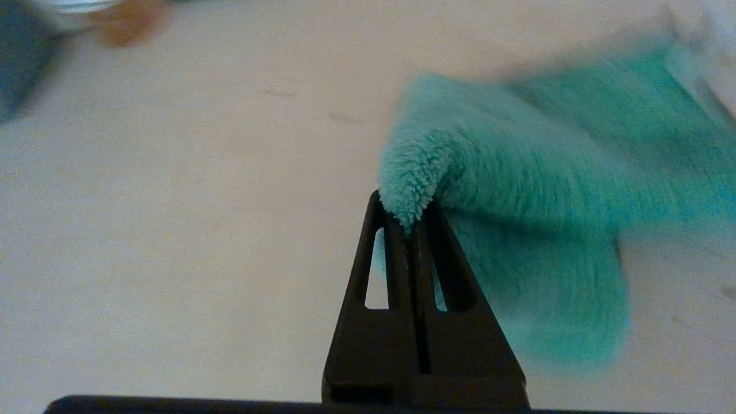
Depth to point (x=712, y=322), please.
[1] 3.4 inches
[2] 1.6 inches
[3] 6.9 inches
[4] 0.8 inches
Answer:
[3] 6.9 inches
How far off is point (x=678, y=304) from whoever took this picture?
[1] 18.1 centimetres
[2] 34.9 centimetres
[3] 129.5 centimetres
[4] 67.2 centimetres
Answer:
[1] 18.1 centimetres
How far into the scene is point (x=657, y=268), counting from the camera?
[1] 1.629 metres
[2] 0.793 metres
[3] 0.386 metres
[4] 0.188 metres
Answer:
[4] 0.188 metres
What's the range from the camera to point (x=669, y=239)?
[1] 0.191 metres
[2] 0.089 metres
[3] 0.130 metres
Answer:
[1] 0.191 metres
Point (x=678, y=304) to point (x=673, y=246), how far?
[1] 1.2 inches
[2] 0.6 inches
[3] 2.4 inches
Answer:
[1] 1.2 inches
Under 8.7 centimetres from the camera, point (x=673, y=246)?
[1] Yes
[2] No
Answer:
[2] No
